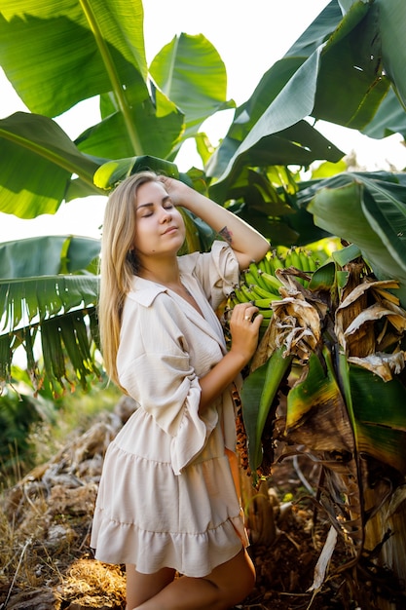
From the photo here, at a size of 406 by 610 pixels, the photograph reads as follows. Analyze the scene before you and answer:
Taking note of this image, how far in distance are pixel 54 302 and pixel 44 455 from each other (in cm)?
368

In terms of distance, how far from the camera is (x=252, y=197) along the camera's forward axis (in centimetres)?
339

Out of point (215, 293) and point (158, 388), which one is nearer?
point (158, 388)

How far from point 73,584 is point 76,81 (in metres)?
2.74

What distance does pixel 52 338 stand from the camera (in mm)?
3004

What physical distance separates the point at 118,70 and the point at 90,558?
109 inches

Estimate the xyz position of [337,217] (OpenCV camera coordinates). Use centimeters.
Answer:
(35, -22, 147)

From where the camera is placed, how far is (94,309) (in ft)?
10.1

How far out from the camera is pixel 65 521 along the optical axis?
3.52 meters

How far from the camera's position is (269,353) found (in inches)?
80.3

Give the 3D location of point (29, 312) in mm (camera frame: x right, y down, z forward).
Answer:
(-868, 37, 2855)

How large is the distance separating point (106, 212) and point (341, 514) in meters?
1.42

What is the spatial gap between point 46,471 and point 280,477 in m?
1.85

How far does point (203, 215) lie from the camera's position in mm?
2449

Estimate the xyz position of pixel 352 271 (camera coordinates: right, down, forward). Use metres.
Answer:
(0.47, -0.11, 1.80)

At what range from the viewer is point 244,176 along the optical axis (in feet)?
10.9

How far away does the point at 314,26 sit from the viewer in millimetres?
2887

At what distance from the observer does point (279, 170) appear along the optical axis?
3689 mm

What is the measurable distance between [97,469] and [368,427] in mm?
3005

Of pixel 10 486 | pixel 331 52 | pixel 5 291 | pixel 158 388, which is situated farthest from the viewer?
pixel 10 486

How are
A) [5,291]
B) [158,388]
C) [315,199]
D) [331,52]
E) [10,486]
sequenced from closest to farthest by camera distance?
[315,199], [158,388], [331,52], [5,291], [10,486]

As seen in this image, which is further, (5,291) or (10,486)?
(10,486)

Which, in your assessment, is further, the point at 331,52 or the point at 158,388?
the point at 331,52
